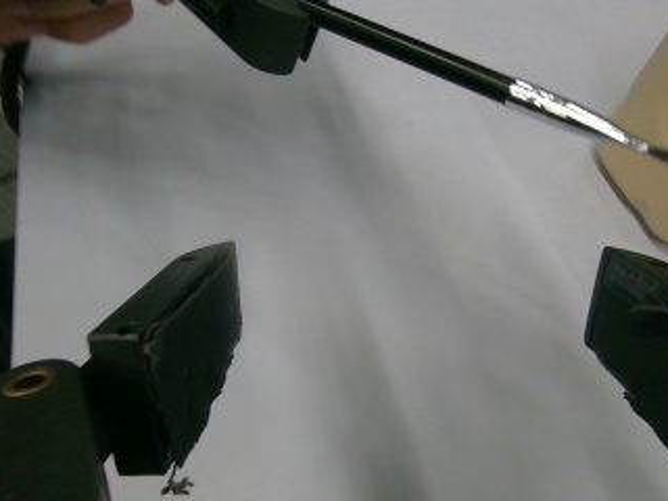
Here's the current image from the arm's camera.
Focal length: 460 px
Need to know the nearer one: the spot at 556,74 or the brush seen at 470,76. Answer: That would be the brush seen at 470,76.
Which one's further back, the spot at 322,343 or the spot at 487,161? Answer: The spot at 487,161 lies farther out.
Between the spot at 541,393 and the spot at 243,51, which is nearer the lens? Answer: The spot at 243,51 is the nearer one.
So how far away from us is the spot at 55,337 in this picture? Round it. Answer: Somewhere near 21 cm.
